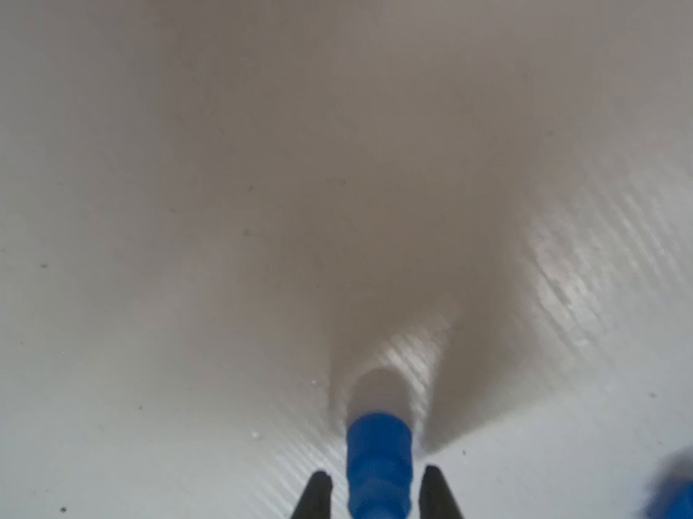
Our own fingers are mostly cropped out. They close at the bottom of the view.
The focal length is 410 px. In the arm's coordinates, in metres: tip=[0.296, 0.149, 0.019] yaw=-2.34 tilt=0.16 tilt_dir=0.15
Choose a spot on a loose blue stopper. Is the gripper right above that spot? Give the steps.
Loose blue stopper: at (378, 458)
Spot straight below the gripper: (370, 493)
Error right in the image ≈ 0.002 m
Error up in the image ≈ 0.010 m
Image right, in the arm's axes = (cos(yaw), sin(yaw)) = (cos(-2.34), sin(-2.34)) = (-0.696, -0.718)
Image up, in the arm's axes = (-sin(yaw), cos(yaw)) = (0.718, -0.696)
Move = error right · image right + error up · image up = 0.002 · (-0.696, -0.718) + 0.010 · (0.718, -0.696) = (0.006, -0.008) m
New position = tip + move = (0.296, 0.149) + (0.006, -0.008) = (0.302, 0.141) m
Length of the move = √(0.006² + (-0.008)²) = 0.010 m
Lined up (within 0.02 m)? 0.010 < 0.02, so yes
